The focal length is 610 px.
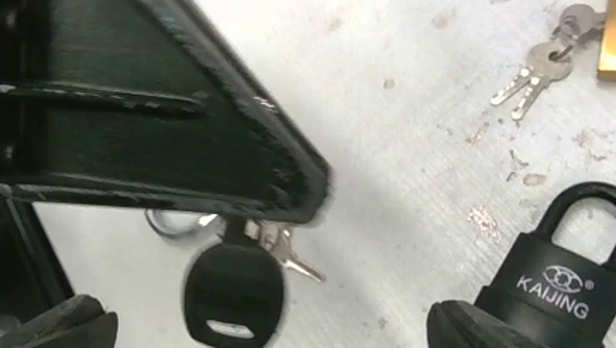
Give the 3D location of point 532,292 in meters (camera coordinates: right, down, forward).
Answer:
(0.100, 0.053, 0.274)

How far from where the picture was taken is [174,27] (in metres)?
0.136

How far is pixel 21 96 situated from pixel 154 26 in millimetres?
33

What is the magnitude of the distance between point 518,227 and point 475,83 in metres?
0.086

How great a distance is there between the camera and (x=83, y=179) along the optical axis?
143mm

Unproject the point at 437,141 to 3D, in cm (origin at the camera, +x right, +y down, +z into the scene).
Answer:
(7.1, -1.7, 34.4)

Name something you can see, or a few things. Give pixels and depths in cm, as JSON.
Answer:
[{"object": "black padlock", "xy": [561, 279], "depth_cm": 27.3}, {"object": "black-headed key", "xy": [230, 300], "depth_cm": 15.1}]

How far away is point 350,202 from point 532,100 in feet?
0.361

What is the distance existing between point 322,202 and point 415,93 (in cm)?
22.9

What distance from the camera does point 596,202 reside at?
304 millimetres

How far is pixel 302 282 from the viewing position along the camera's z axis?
342mm

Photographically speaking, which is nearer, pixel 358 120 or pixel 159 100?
pixel 159 100

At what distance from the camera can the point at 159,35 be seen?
0.461ft

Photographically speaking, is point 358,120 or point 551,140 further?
point 358,120

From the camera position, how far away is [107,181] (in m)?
0.145

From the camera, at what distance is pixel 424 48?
14.49 inches

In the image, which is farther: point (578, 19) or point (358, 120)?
point (358, 120)

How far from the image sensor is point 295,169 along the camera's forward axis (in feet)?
0.468
